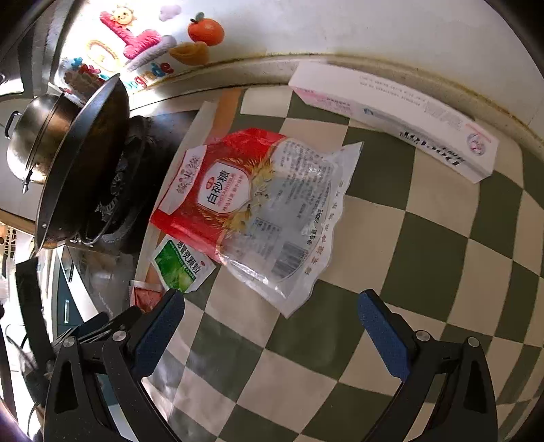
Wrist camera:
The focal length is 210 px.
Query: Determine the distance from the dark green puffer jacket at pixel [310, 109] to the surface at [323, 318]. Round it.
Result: Not in frame
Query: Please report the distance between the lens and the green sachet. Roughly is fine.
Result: Around 222 millimetres
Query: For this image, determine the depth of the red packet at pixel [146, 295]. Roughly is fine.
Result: Around 230 millimetres
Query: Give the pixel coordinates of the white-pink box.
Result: [394, 112]
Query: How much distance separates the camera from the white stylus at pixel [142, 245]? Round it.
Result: Not in this picture
